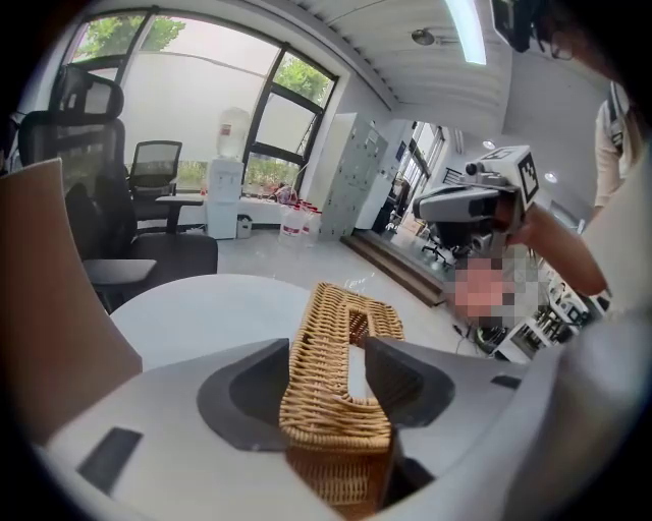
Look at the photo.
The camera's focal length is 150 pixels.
1. Could you figure out which of the spot at pixel column 232, row 323 and the spot at pixel column 438, row 254 is farther away?
The spot at pixel column 438, row 254
2. If you stretched a string from the spot at pixel column 404, row 224 straight to the spot at pixel column 438, row 254, how long would it be?
2.74 metres
3. The spot at pixel column 242, row 279 to the spot at pixel column 427, row 135, how far?
6.39 metres
4. Length of the straight line joining the spot at pixel column 232, row 323 and the spot at pixel column 211, row 218?
1.65 metres
5. Now determine: the spot at pixel column 211, row 218 or the spot at pixel column 242, row 279, which is farther from the camera?
The spot at pixel column 211, row 218
6. I need to know: is the spot at pixel column 427, row 135 over 2 metres from the camera? Answer yes or no.
Yes
7. Please compare the spot at pixel column 284, row 301 and the spot at pixel column 404, row 224 and say which is nearer to the camera.
The spot at pixel column 284, row 301
